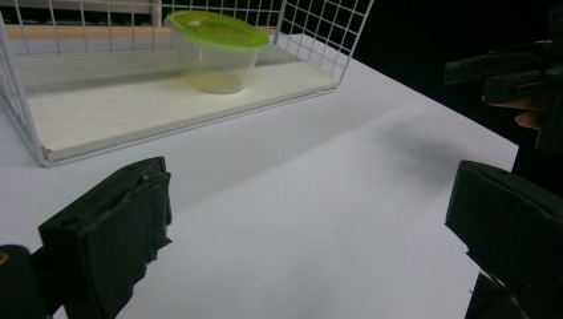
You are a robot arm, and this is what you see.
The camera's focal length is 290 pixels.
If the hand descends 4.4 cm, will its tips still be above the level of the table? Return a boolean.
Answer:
True
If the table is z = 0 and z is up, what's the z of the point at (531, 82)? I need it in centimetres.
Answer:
Around 13.1 cm
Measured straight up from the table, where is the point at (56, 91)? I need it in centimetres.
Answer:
Around 1.5 cm
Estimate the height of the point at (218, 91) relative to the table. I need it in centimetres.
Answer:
Around 1.9 cm
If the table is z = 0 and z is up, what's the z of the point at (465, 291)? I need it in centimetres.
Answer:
Around 0.0 cm
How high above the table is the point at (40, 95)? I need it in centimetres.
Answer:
Around 1.6 cm
